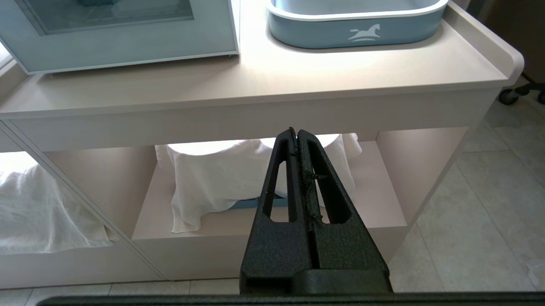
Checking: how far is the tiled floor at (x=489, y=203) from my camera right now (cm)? 127 centimetres
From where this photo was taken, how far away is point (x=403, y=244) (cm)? 118 centimetres
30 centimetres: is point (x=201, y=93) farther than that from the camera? yes
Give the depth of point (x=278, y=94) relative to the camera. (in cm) 44 centimetres
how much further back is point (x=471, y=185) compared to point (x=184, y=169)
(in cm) 60 centimetres
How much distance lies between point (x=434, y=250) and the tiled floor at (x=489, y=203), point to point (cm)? 39 centimetres
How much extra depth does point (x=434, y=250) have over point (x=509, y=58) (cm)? 72 centimetres
